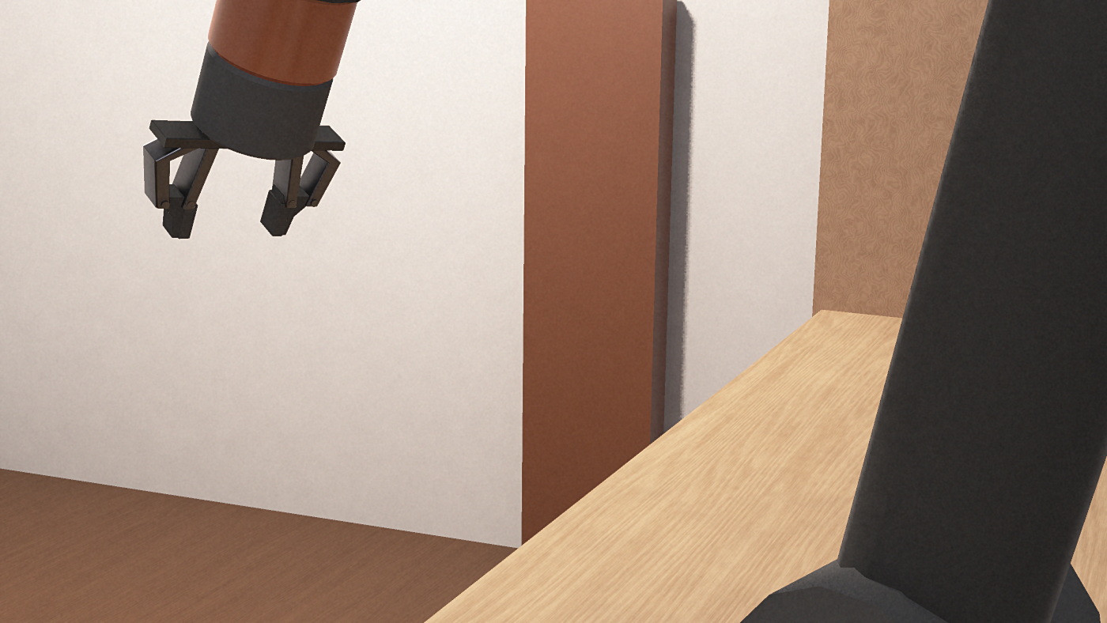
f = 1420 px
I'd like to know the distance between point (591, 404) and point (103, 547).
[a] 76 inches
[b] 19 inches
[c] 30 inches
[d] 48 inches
d
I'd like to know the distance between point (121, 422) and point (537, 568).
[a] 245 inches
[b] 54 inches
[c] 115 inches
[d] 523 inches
c
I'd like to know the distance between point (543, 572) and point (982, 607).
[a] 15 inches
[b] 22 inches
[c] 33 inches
b
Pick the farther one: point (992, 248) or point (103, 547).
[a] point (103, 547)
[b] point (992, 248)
a
